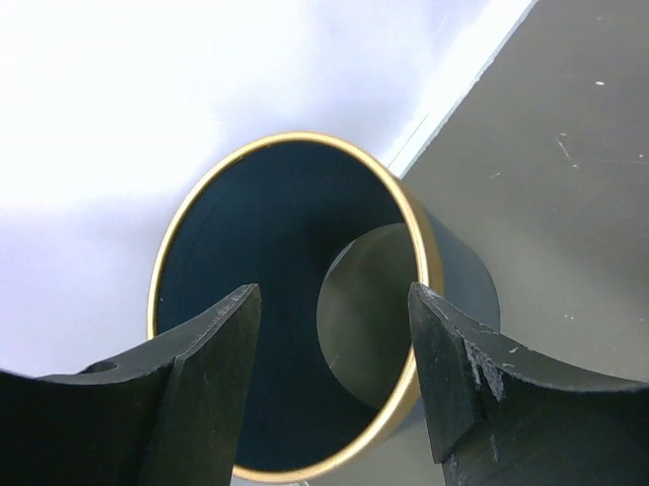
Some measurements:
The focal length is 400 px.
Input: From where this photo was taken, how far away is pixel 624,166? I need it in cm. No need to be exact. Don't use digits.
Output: Thirty-eight centimetres
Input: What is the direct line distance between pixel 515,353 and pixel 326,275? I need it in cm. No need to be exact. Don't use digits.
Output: Forty-four centimetres
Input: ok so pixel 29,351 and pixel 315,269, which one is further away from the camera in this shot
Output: Pixel 315,269
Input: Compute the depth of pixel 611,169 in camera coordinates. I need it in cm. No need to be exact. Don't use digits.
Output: Thirty-nine centimetres
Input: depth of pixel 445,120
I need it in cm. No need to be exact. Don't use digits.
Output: Forty-nine centimetres
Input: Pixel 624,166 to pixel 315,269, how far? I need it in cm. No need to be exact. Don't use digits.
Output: Thirty-four centimetres
